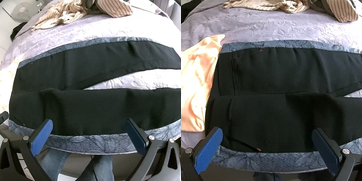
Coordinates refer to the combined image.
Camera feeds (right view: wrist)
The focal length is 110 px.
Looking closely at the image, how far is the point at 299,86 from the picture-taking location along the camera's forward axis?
0.259 meters

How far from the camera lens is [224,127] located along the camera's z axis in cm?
21.2

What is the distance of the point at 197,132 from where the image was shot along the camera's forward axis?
0.221m

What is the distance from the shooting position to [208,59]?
0.290m

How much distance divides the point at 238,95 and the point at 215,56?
0.158m

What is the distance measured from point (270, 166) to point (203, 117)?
19.3cm

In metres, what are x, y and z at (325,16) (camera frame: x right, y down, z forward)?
(0.278, -0.379, 0.402)

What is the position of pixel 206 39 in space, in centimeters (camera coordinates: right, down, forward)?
(-26.7, -22.1, 35.3)

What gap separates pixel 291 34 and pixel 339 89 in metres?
0.245

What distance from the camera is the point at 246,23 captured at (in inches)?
14.63

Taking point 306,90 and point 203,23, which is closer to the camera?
point 306,90

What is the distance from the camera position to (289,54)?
0.973ft

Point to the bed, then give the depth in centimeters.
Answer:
(266,25), 36.1 centimeters

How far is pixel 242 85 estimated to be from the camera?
10.20 inches

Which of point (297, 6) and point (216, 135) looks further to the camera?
point (297, 6)

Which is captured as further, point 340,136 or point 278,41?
point 278,41

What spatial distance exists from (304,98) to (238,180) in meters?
0.912

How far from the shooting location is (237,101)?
235 mm
